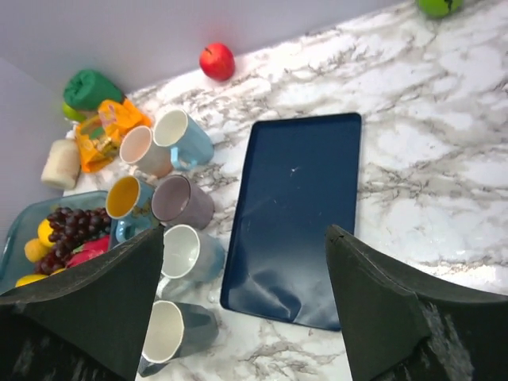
**Question:** Is the fruit bowl located at (14, 265) closest to the right or left edge of the photo?
**Answer:** Left.

**Question:** Would the white mug located at (140, 152) have to move leftward in the picture to reach its centre?
**Answer:** No.

**Question:** To push the slate-blue mug located at (177, 132) off the nearer of the photo's left and right edges, which side of it do I poke, right or left?
**Answer:** Right.

